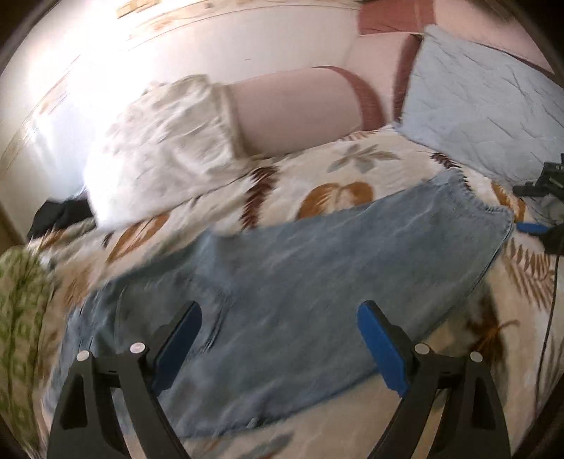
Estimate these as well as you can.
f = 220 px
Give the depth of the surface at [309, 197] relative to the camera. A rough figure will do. 34 centimetres
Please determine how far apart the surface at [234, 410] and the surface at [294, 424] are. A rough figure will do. 5 centimetres
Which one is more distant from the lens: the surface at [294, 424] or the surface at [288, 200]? the surface at [288, 200]
